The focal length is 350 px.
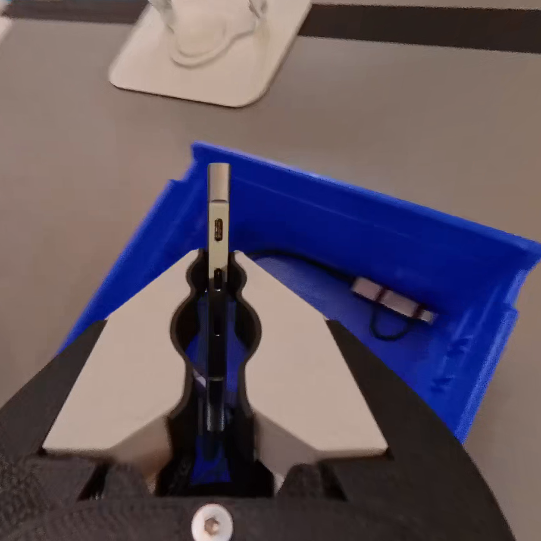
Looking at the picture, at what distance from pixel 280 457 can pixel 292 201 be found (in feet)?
0.651

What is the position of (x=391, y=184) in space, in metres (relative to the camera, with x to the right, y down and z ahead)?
(0.099, -0.072, 0.323)

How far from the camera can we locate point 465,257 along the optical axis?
21.0 cm

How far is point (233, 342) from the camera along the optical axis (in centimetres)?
29.2

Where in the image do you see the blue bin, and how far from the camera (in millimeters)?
(386, 227), 222 millimeters

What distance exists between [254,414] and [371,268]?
8.65 inches

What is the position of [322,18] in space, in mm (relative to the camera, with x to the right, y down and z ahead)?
(50, -273, 408)

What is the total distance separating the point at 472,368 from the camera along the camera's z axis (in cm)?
18.0

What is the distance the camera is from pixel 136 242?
22.9 cm

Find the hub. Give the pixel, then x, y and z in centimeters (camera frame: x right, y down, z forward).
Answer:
(217,227), at (-2.0, -1.5, 12.5)

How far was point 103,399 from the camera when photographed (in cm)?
6.6

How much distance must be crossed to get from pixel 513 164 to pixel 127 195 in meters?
0.354

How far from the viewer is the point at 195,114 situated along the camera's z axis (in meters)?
0.396

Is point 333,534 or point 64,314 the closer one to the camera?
point 333,534

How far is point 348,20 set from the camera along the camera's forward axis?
40.0 cm

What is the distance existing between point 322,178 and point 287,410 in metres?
0.171

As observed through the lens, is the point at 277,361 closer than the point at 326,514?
No

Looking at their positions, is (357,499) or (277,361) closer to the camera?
(357,499)

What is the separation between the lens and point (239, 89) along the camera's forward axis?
39.1cm
